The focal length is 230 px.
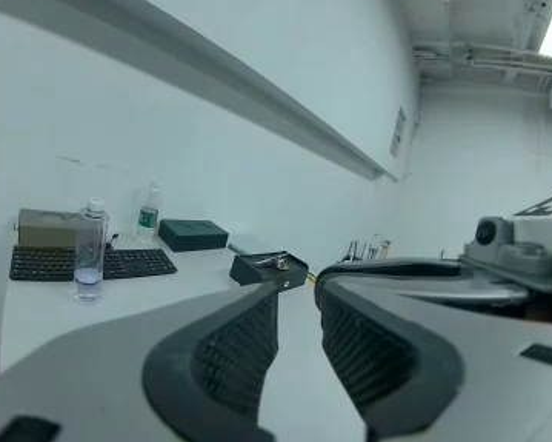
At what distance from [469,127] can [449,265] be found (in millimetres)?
3300

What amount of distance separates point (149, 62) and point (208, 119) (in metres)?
0.310

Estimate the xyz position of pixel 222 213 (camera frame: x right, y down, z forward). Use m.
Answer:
(-0.253, -0.032, 1.098)

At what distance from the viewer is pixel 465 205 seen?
7.594ft

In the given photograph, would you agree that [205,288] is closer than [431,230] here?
Yes

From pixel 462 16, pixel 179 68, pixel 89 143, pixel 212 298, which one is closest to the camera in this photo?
pixel 212 298

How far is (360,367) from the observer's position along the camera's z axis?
8.2 cm

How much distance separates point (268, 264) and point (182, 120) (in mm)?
602

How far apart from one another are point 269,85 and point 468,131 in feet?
9.292

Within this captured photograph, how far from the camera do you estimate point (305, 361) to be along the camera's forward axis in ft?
1.655

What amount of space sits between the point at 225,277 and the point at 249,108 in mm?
722

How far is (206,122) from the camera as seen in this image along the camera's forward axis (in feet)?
2.827

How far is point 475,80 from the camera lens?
2.029 m

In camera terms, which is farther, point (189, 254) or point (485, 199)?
point (485, 199)

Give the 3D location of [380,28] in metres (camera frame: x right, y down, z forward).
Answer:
(0.802, -1.464, 1.292)

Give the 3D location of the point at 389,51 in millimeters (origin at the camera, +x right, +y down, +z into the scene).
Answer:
(986, -1442, 1523)

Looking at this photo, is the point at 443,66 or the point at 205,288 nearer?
the point at 205,288

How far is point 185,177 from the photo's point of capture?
896 millimetres

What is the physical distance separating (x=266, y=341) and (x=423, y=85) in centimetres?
367.3

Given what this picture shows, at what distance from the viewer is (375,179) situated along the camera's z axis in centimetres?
241.2

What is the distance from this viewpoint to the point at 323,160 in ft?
5.055

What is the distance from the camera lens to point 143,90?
650mm

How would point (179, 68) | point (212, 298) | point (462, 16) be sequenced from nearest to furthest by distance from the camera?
point (212, 298) → point (179, 68) → point (462, 16)
